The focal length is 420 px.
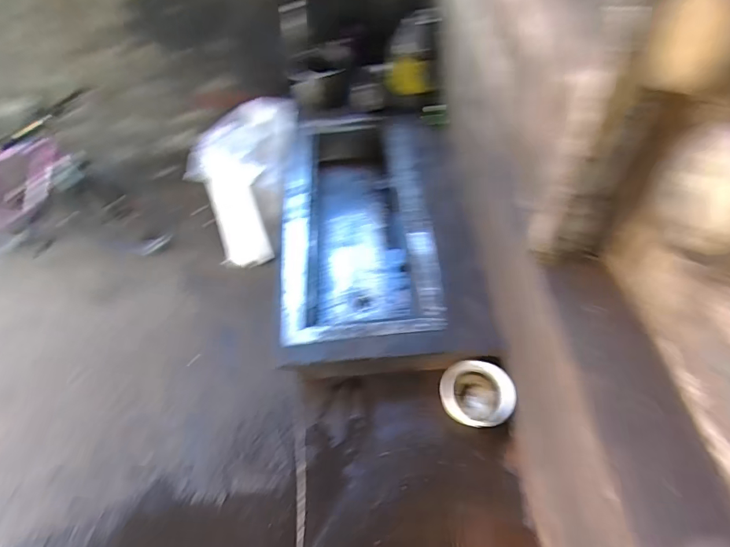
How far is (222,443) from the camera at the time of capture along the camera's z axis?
2185 millimetres

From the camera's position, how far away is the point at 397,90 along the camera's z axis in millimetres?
2119

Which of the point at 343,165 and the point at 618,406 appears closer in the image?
the point at 618,406

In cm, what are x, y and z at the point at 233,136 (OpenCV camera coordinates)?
(-78.6, -82.1, 249.2)

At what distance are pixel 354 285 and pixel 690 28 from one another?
4.608 ft

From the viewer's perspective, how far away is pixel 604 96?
73.2 cm

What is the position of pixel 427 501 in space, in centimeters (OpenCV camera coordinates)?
(19.1, 70.0, 127.8)

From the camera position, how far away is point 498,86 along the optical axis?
4.195ft

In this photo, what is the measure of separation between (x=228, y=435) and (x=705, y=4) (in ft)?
7.812

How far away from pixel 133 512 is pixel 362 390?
147.9 cm

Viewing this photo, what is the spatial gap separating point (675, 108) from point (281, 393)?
2.099m

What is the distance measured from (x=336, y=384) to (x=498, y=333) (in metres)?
0.580

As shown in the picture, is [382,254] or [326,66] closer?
[382,254]

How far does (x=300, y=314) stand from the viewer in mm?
1493

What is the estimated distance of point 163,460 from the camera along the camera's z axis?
218.3 centimetres

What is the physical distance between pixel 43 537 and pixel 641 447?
8.569 feet

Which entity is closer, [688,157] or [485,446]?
[688,157]

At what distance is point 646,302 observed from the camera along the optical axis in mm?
907

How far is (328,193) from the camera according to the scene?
227.7 centimetres

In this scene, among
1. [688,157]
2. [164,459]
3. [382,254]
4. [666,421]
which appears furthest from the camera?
[164,459]

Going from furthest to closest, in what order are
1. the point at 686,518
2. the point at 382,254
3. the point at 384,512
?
the point at 382,254 > the point at 384,512 > the point at 686,518

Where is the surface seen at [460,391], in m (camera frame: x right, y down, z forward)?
(0.331, 0.409, 1.443)

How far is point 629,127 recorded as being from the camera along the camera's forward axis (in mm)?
752
